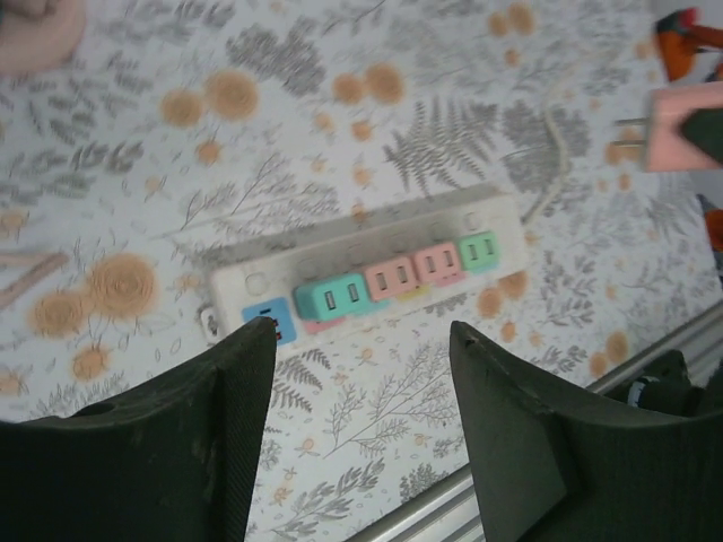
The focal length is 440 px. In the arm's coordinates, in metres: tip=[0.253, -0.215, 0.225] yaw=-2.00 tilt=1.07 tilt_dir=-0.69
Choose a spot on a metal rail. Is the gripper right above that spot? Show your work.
Metal rail: pixel (443, 514)
Where the gripper would land: (241, 330)
Offset right in the image ≈ 0.193 m
Offset up in the image ≈ -0.169 m
Image right, in the arm's axes = (cos(yaw), sin(yaw)) = (cos(-2.00), sin(-2.00)) = (-0.416, -0.909)
Image up, in the arm's axes = (-sin(yaw), cos(yaw)) = (0.909, -0.416)
Move = offset right × image right + offset up × image up = 0.193 × (-0.416, -0.909) + (-0.169) × (0.909, -0.416) = (-0.234, -0.105) m
New position = tip + move = (0.253, -0.215) + (-0.234, -0.105) = (0.019, -0.320) m
Distance to move = √((-0.234)² + (-0.105)²) = 0.256 m
Lined up (within 0.02 m)? 0.256 ≥ 0.02, so no
